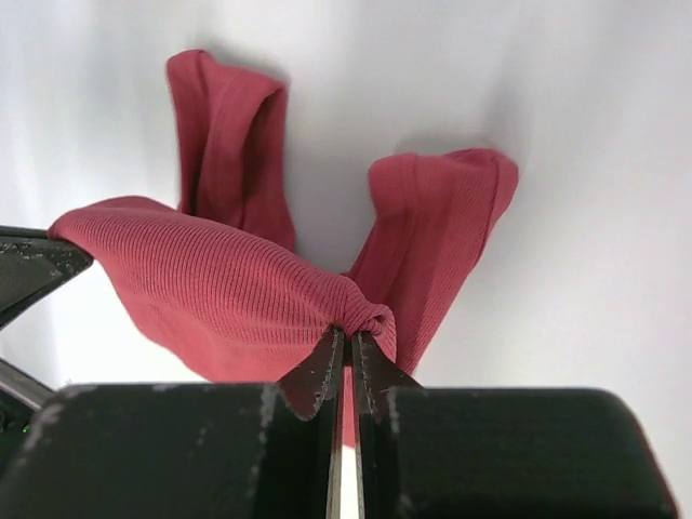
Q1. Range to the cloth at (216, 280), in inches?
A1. 6.6

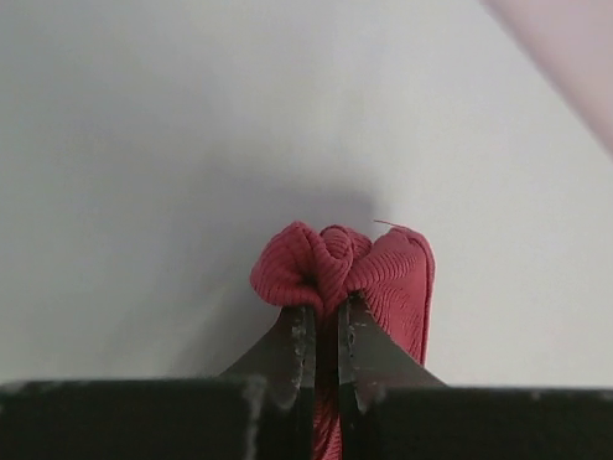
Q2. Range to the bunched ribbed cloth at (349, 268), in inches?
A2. 5.0

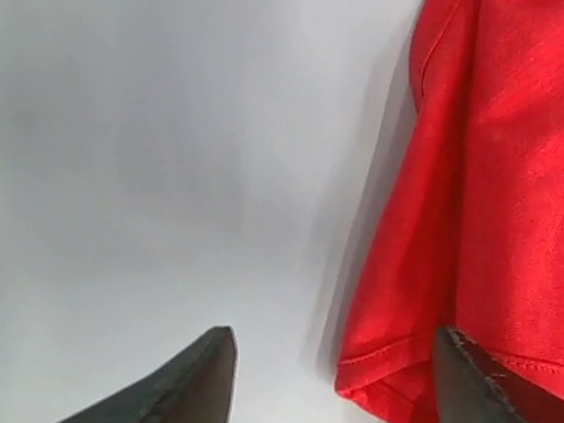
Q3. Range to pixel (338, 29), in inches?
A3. 6.8

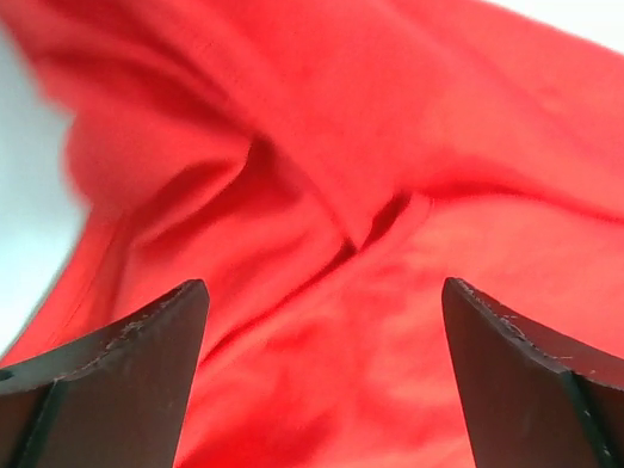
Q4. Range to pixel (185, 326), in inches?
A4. 5.2

